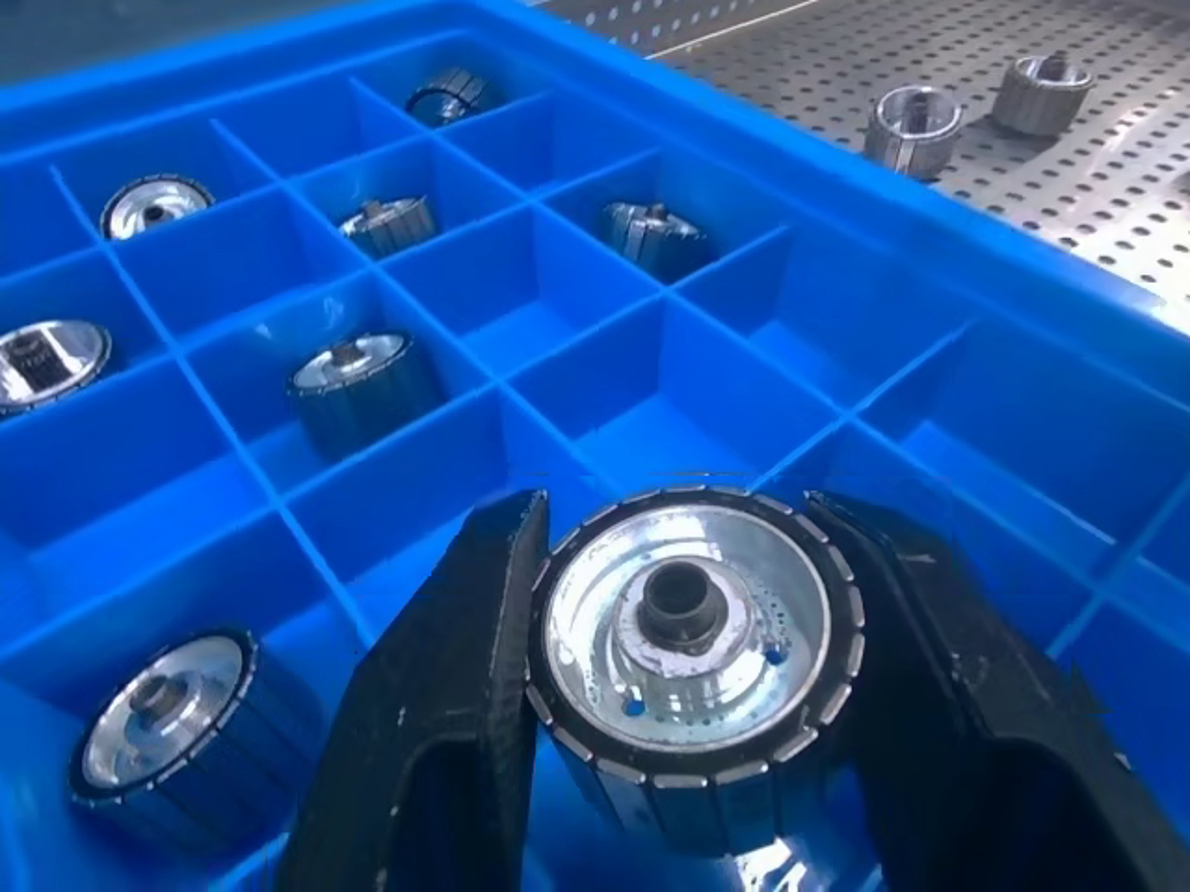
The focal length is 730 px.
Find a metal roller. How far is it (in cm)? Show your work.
Position in the image: (696, 636)
Edge pixels: (632, 831), (741, 493)
Size in the image = √((741 − 632)² + (831 − 493)²) = 355 px
Actual size ≈ 4.1 cm
Depth = focal length × actual size ÷ size in the image = 730 × 4.1 ÷ 355 = 8.4 cm
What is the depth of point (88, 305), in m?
0.196
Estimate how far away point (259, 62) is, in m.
0.243
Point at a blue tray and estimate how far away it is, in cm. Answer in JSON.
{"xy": [943, 324], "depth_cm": 18.4}
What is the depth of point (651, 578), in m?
0.080
